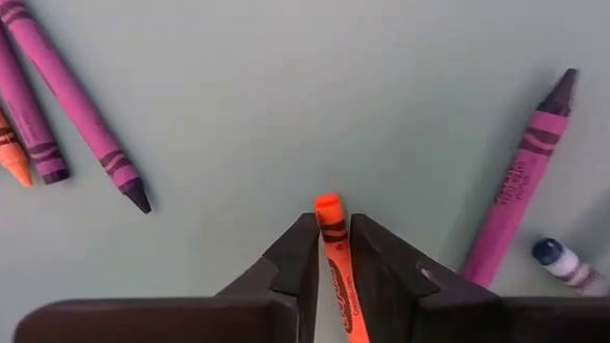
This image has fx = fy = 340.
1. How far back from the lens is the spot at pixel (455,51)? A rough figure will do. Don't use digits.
ten centimetres
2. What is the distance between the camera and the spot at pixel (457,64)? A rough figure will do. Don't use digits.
ten centimetres
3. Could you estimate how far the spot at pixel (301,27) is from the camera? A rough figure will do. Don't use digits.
ten centimetres
